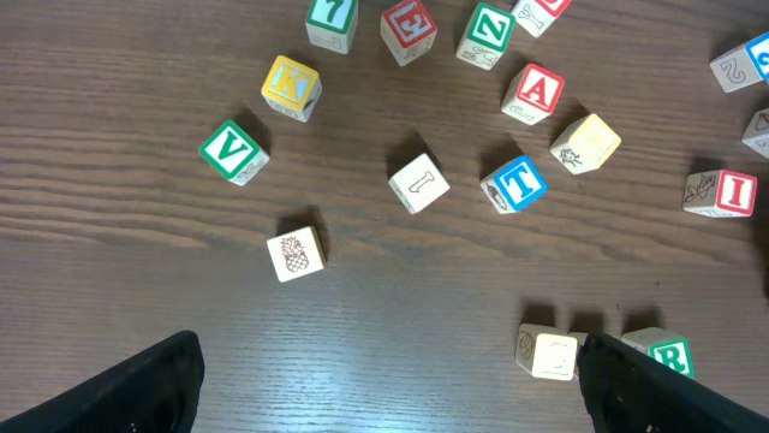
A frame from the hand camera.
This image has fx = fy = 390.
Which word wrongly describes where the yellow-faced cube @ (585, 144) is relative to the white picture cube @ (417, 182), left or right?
left
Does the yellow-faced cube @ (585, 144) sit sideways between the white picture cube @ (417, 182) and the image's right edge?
yes
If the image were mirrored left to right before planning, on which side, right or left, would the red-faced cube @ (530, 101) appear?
left
